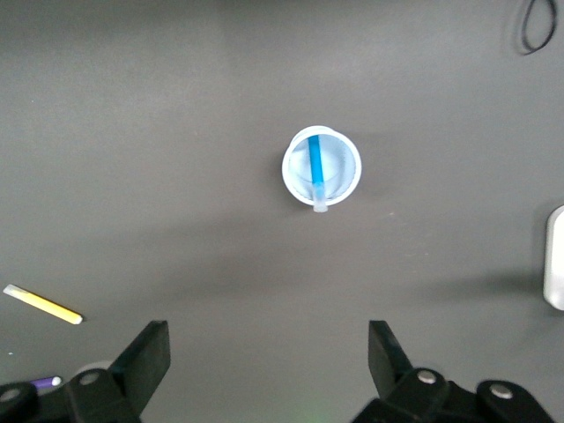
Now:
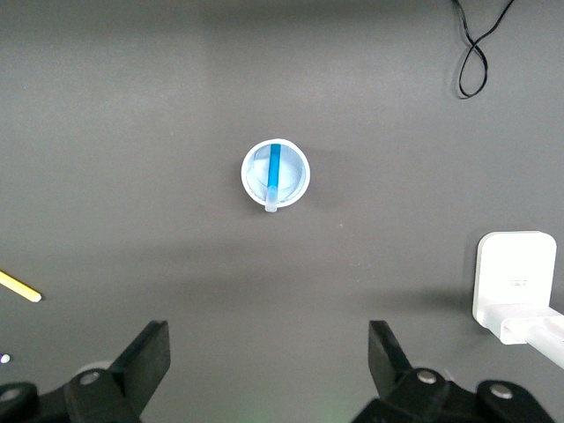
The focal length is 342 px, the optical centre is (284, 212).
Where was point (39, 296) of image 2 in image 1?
[79, 318]
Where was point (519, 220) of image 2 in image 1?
out of view
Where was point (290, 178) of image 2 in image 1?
[332, 168]
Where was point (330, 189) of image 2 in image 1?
[376, 175]
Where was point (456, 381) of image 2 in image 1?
[528, 367]
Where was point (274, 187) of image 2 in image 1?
[320, 183]
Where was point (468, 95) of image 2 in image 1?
[533, 49]
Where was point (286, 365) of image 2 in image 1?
[342, 364]
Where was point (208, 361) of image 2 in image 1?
[259, 368]
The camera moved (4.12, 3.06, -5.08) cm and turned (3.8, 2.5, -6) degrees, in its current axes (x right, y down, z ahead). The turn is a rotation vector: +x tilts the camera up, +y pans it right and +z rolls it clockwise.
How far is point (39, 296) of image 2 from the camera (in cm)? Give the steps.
Match in image 1: (79, 318)
Lens distortion: small
With the camera's turn undone = (79, 318) rotated by (-3.8, -2.5, 6) degrees = (42, 323)
Parallax in y = 323 - 296 = 27 px
Pixels from centre = 323 - 212 = 111 px
Depth = (focal length · move down - pixels from centre · move ahead) / parallax = (342 · 3.06 - 111 · (-5.08)) / 27 = (1046.52 - (-563.88)) / 27 = 1610.4 / 27 = 59.6 cm
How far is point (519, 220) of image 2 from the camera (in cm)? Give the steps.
Match in image 1: out of view, so can't triangulate
Depth ≈ 55.5 cm
